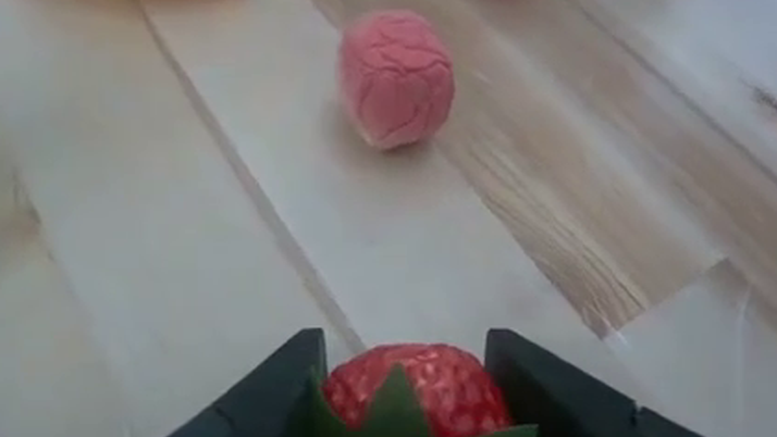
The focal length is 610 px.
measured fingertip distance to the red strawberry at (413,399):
1 inch
